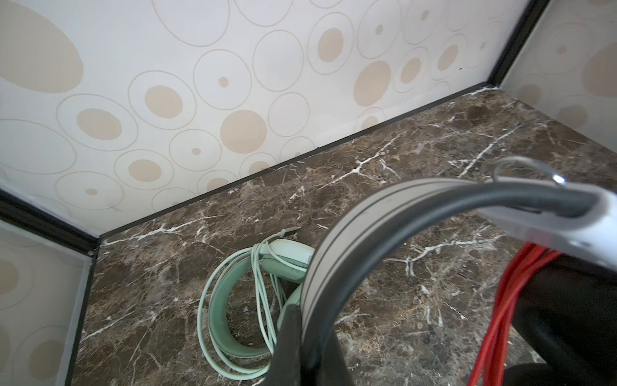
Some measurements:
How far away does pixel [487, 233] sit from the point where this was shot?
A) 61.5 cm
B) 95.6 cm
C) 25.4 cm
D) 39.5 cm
D
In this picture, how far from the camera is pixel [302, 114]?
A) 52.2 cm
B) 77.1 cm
A
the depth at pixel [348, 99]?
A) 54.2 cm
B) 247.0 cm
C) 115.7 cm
A
